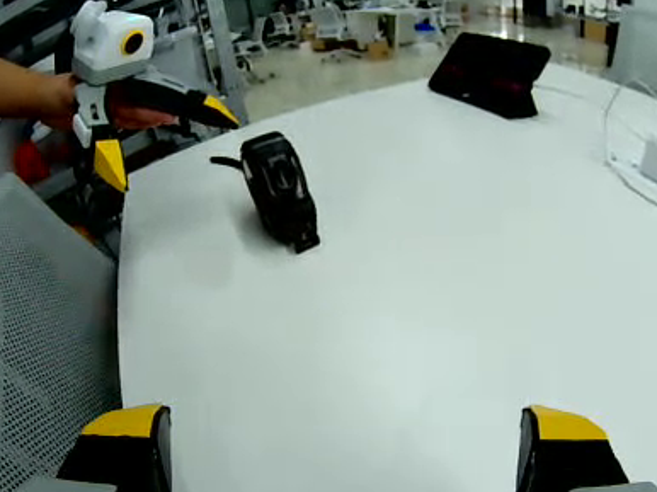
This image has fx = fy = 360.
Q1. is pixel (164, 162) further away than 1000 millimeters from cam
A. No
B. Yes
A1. A

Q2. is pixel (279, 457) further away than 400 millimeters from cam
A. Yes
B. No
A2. B

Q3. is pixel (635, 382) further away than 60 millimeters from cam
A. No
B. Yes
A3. B

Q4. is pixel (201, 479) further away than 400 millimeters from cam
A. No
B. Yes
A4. A

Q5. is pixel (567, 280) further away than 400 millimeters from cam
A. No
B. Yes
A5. A

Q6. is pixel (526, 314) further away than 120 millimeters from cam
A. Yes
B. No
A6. A

